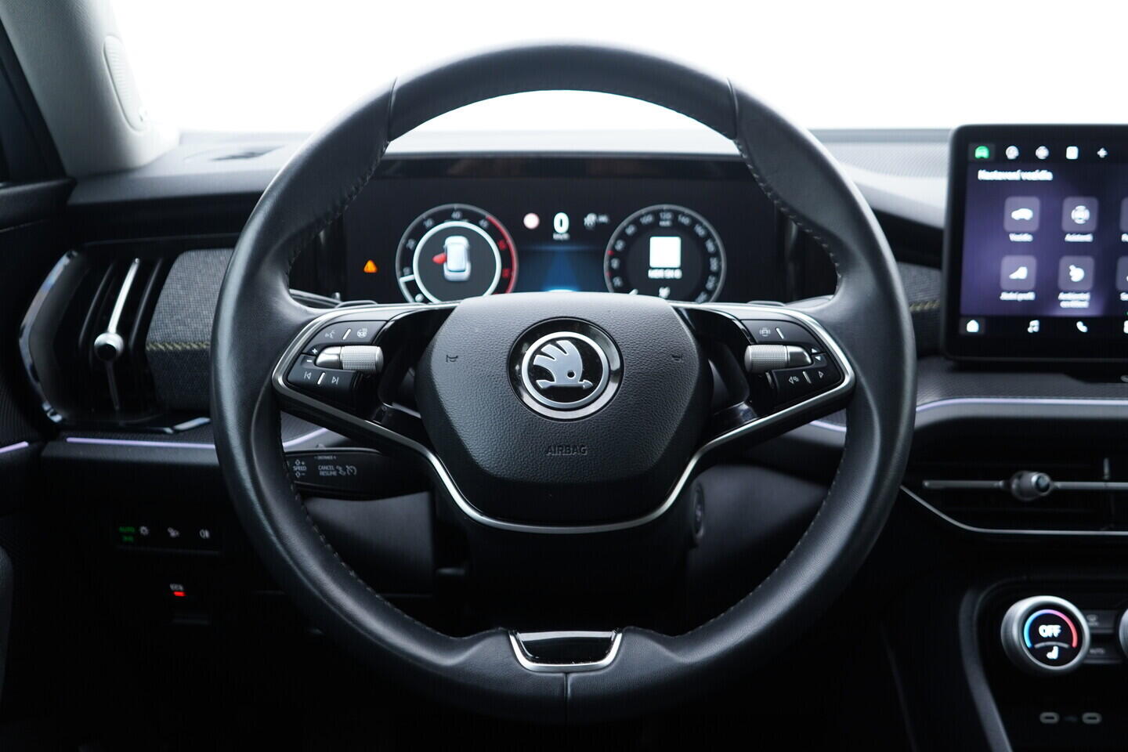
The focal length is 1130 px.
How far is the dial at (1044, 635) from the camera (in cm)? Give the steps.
Opposite edges: (999, 635), (1089, 635)
True size ≈ 5.4 cm
Apparent size = 1089 - 999 = 90 px
Depth = focal length · true size / apparent size = 1130 · 5.4 / 90 = 67.8 cm
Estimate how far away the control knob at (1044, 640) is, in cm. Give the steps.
Opposite edges: (999, 635), (1090, 635)
True size ≈ 5.5 cm
Apparent size = 1090 - 999 = 91 px
Depth = focal length · true size / apparent size = 1130 · 5.5 / 91 = 68.3 cm
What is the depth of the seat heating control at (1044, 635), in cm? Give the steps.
Opposite edges: (1000, 635), (1090, 635)
True size ≈ 5.4 cm
Apparent size = 1090 - 1000 = 90 px
Depth = focal length · true size / apparent size = 1130 · 5.4 / 90 = 67.8 cm
